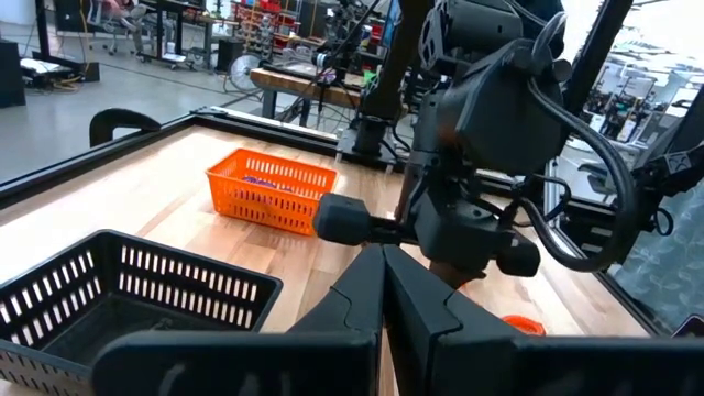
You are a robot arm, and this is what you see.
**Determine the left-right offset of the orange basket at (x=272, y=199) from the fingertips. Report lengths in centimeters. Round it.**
left by 11 cm

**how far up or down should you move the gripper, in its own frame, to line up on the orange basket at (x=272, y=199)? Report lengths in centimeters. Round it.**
down by 9 cm

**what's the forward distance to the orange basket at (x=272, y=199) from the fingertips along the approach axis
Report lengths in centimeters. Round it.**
approx. 30 cm

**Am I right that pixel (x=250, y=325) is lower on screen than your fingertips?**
yes

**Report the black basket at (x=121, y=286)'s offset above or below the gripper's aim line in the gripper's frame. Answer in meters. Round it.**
down by 0.11 m

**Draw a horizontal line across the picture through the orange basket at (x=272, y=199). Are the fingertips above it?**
no

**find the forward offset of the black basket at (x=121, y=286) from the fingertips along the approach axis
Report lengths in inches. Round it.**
approx. 6 in

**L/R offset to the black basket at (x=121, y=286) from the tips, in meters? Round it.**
left by 0.20 m

